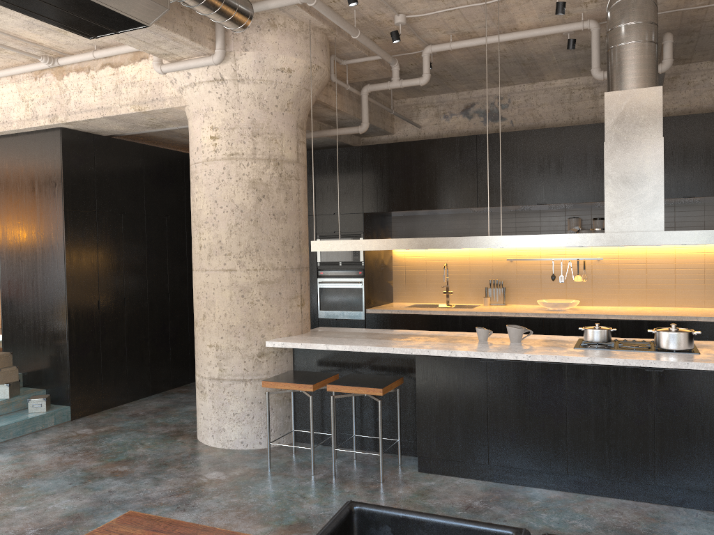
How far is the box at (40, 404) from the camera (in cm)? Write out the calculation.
Edge pixels: (28, 404), (50, 404)
Physical span ≈ 22.8 cm
Span in pixels = 50 - 28 = 22 px
Focal length ≈ 620 px
Distance from the camera = focal length · physical span / span in pixels = 620 · 22.8 / 22 = 642.5 cm
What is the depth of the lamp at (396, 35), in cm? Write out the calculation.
Edge pixels: (401, 13), (395, 43)
Physical span ≈ 27.4 cm
Span in pixels = √((401 - 395)² + (43 - 13)²) = 31 px
Distance from the camera = focal length · physical span / span in pixels = 620 · 27.4 / 31 = 548.0 cm
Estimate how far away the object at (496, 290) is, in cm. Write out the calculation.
Edge pixels: (494, 279), (494, 305)
Physical span ≈ 33.4 cm
Span in pixels = 305 - 279 = 26 px
Distance from the camera = focal length · physical span / span in pixels = 620 · 33.4 / 26 = 796.5 cm
